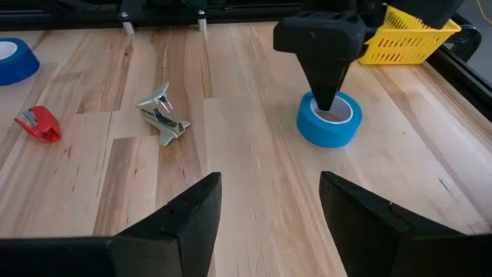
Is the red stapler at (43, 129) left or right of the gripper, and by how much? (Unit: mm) left 198 millimetres
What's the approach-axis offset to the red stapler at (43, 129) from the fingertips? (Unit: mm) about 116 millimetres
